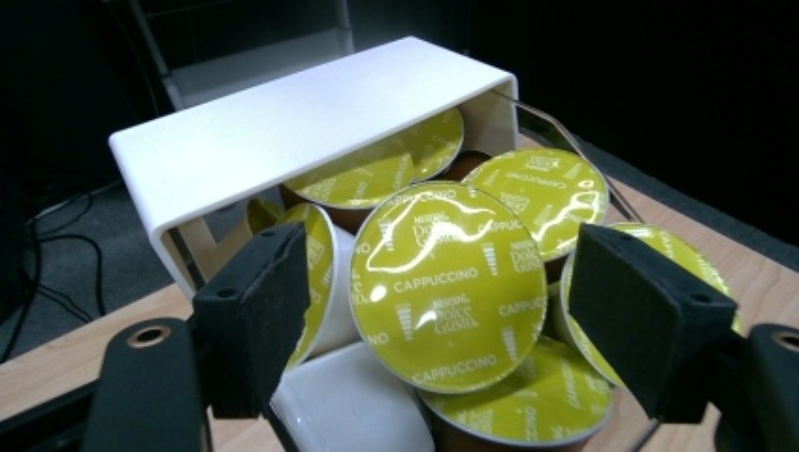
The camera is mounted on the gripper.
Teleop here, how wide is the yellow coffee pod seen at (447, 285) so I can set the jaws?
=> around 0.049 metres
